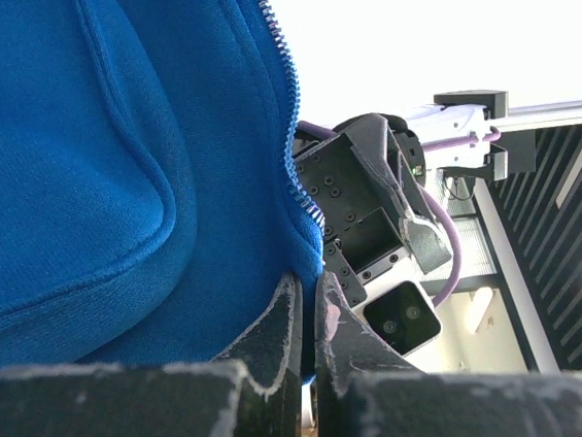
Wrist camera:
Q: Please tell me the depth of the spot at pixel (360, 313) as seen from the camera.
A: About 29.9 cm.
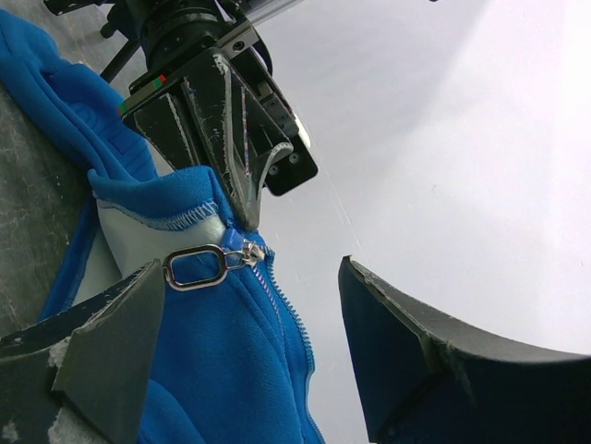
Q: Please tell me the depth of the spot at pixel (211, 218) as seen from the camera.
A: About 16.3 cm.
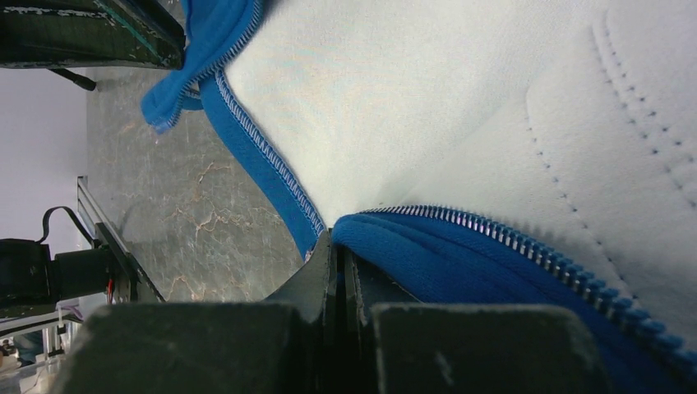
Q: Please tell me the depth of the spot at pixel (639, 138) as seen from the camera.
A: About 8.8 cm.
